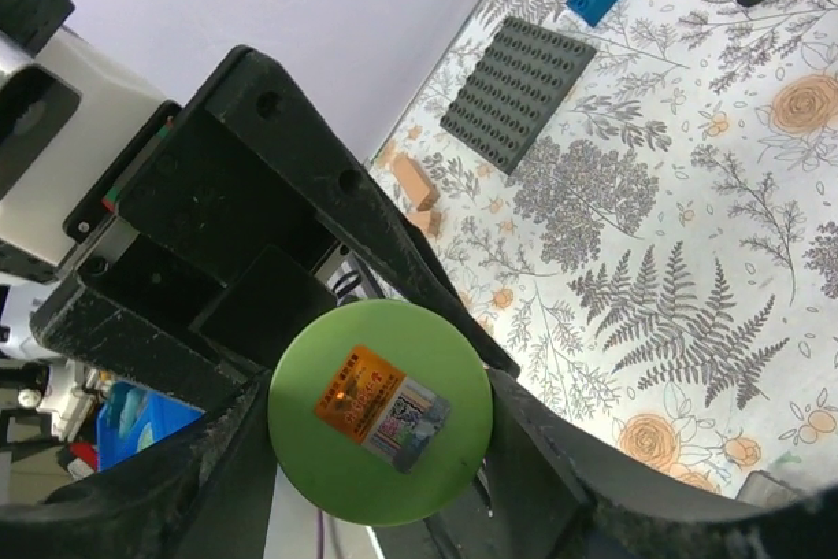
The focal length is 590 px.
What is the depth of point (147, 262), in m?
0.18
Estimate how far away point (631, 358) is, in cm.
41.2
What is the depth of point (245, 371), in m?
0.20
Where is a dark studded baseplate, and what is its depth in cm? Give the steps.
Location: (518, 95)
Opposite edges: (474, 149), (552, 32)
Size in the image = sqrt((552 - 474)^2 + (149 - 32)^2) = 141 px
Actual size ≈ 12.5 cm
Depth = focal length * actual size / size in the image = 590 * 12.5 / 141 = 52.3 cm
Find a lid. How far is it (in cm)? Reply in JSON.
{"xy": [378, 410], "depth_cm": 12.5}
